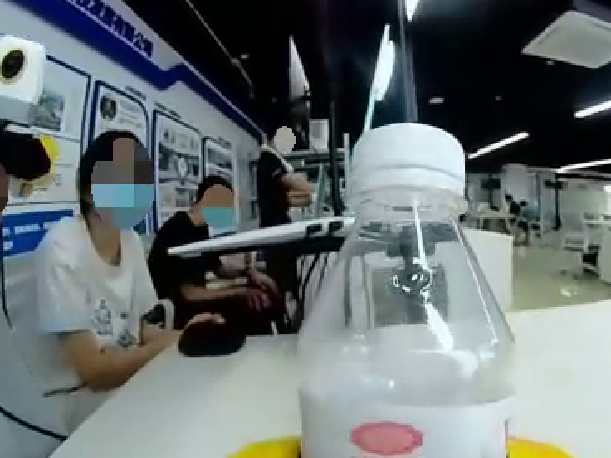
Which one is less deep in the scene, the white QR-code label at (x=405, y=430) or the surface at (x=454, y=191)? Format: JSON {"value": "white QR-code label at (x=405, y=430)"}
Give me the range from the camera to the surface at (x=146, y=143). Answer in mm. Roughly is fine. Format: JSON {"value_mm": 2555}
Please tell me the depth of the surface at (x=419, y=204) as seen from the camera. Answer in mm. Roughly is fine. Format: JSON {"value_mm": 91}
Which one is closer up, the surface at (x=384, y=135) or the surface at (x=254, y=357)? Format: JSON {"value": "surface at (x=384, y=135)"}
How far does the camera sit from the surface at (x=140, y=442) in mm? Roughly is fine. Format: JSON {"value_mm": 233}
